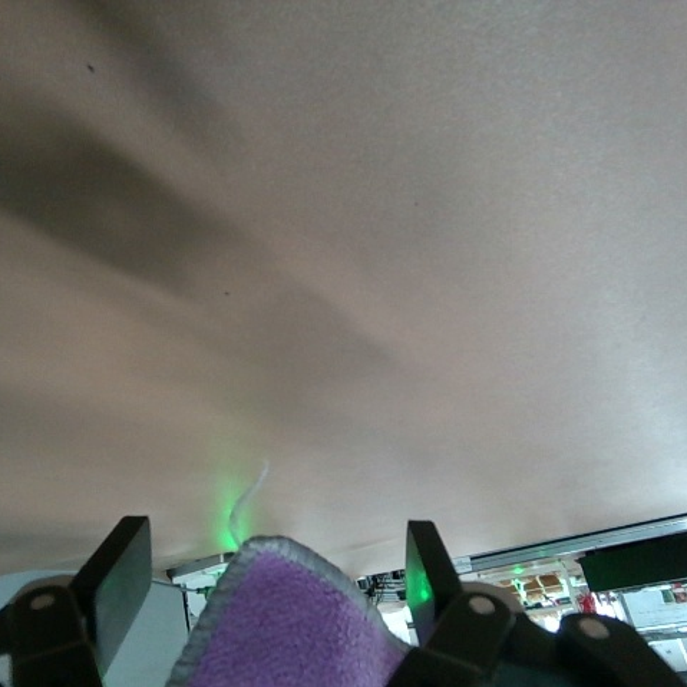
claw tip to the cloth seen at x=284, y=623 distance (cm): 1.9
